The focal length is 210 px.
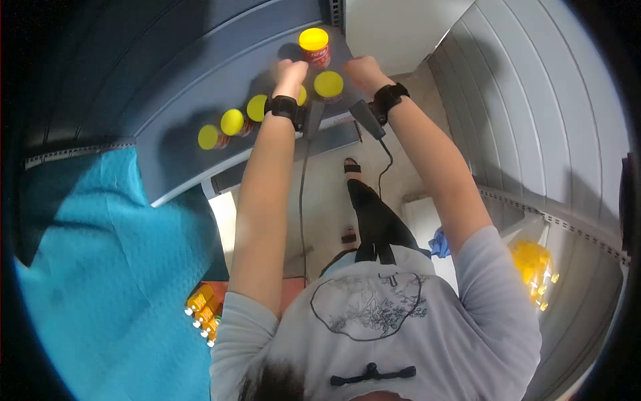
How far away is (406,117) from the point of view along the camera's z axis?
0.851ft

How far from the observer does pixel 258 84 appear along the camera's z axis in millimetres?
482

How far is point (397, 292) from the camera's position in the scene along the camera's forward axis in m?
0.216

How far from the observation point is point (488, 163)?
774 mm

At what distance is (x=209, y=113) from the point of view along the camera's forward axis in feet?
1.718

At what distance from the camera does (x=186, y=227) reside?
2.620 feet

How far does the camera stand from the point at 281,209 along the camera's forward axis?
269 mm

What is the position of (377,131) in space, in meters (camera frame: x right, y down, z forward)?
(0.086, -0.116, 0.306)

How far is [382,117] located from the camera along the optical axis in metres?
0.290

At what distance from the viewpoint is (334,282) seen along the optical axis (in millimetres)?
275

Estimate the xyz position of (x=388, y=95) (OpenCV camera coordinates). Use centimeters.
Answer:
(9.7, -16.2, 26.6)
